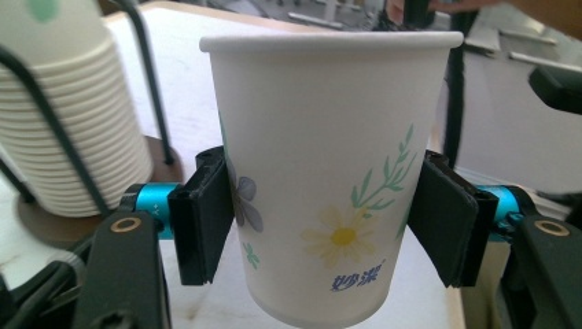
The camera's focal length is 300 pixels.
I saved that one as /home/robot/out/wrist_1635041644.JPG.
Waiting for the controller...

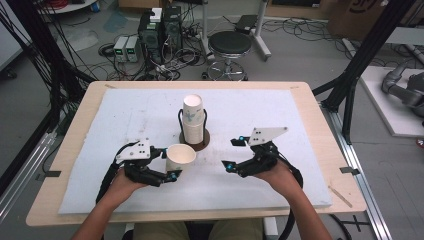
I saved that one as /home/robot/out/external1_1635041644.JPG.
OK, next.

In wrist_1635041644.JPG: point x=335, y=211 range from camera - 72 millimeters
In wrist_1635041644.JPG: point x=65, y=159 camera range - 161 millimeters
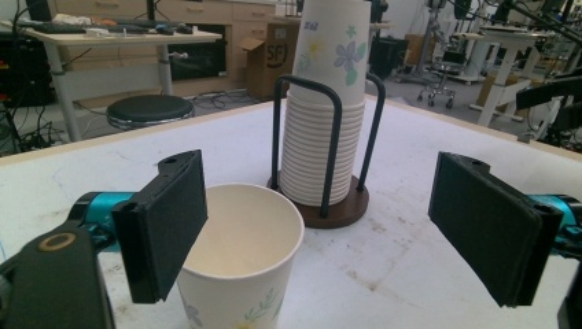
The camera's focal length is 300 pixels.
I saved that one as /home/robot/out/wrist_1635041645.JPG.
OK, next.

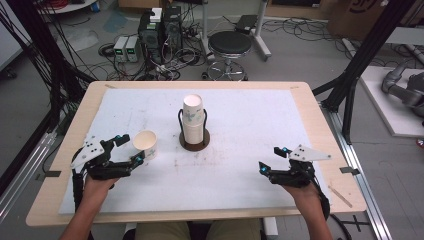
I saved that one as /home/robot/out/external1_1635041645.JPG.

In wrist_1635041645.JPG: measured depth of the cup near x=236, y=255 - 181 millimeters
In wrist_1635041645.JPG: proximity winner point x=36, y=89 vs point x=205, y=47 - point x=36, y=89
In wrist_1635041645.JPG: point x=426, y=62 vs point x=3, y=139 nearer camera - point x=3, y=139
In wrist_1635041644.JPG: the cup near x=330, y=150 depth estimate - 65 millimeters
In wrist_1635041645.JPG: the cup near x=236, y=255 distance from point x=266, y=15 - 3044 millimeters
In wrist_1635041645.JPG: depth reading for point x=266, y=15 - 2836 millimeters
